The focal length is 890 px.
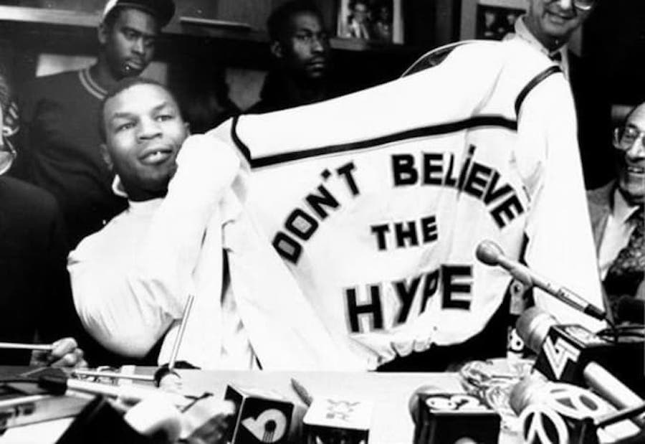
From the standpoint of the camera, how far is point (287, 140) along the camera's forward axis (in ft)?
7.15

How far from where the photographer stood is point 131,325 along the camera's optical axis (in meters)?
2.09

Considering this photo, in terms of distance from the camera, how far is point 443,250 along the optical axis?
89.0 inches

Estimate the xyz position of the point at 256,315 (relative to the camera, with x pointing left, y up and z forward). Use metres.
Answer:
(0.16, -0.23, 2.17)

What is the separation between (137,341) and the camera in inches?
82.7

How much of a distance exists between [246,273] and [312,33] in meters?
0.61

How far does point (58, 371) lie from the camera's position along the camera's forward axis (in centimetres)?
183

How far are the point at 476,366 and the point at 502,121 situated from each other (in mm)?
620

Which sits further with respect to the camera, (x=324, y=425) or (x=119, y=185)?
(x=119, y=185)

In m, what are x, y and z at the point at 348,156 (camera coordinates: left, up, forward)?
(-0.06, 0.16, 2.21)

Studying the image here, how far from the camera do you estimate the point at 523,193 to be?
7.45ft

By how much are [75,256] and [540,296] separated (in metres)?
1.14

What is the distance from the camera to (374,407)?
202 cm

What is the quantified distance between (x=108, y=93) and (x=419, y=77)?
0.76m

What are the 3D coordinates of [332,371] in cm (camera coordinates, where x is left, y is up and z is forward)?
(-2, -37, 221)

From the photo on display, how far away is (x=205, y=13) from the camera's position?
2117mm

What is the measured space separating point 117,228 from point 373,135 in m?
0.66

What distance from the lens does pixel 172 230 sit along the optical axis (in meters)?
2.11

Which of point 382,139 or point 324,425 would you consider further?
point 382,139

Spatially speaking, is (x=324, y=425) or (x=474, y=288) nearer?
(x=324, y=425)

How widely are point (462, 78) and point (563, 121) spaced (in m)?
0.29
